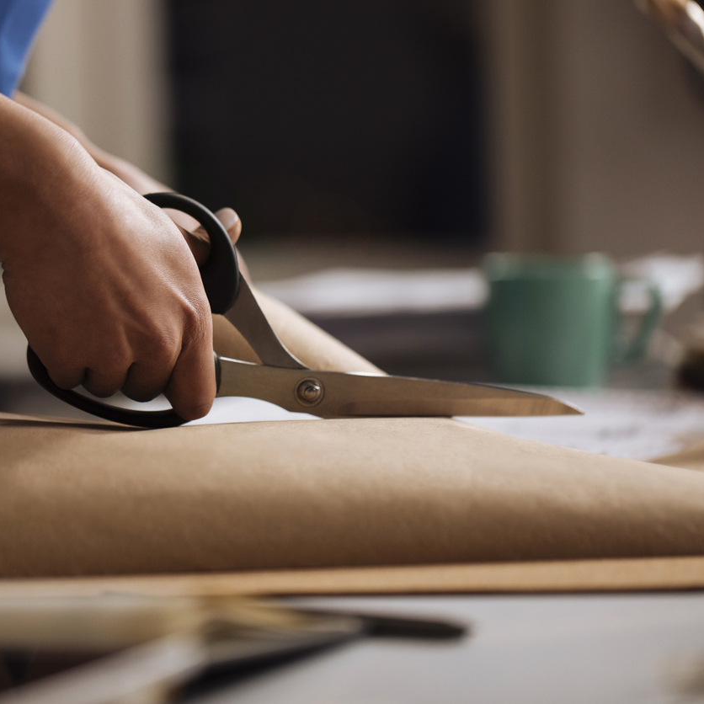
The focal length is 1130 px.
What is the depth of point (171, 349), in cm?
43.4
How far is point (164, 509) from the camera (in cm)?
35.4
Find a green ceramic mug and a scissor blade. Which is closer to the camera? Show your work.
Green ceramic mug: at (559, 320), depth ~ 81.1 cm
Scissor blade: at (379, 392), depth ~ 47.9 cm
Compare the depths: 47.9 < 81.1
Answer: scissor blade
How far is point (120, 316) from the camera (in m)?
0.422
